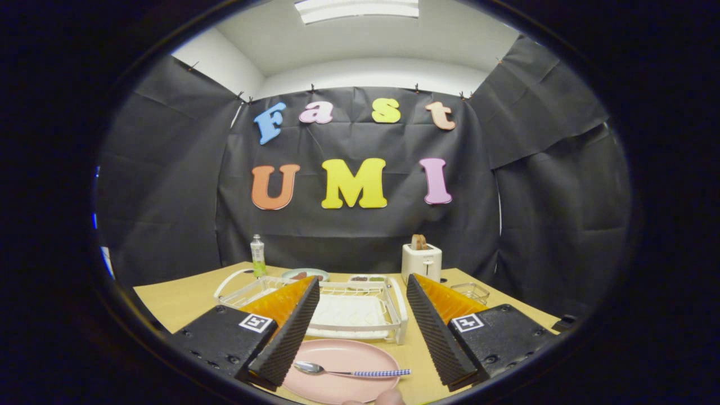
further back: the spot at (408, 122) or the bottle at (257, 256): spot at (408, 122)
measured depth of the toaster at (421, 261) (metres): 0.567
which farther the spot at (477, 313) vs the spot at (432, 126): spot at (432, 126)
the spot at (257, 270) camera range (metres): 0.591
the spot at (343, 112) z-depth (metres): 1.003
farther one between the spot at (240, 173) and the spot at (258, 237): spot at (240, 173)
